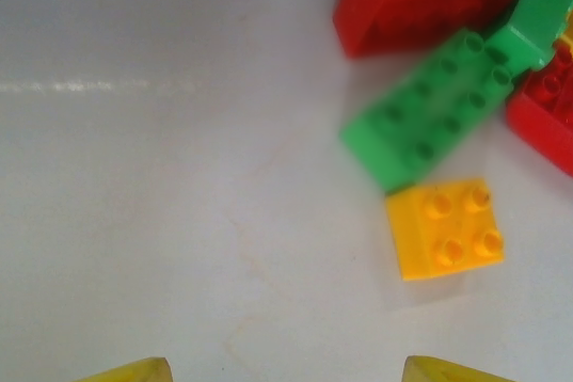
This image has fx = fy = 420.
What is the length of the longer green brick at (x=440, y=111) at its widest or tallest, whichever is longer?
6.6 cm
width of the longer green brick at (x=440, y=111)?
3.0 cm
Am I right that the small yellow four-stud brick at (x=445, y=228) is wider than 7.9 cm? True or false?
false
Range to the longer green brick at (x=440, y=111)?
15.1 cm
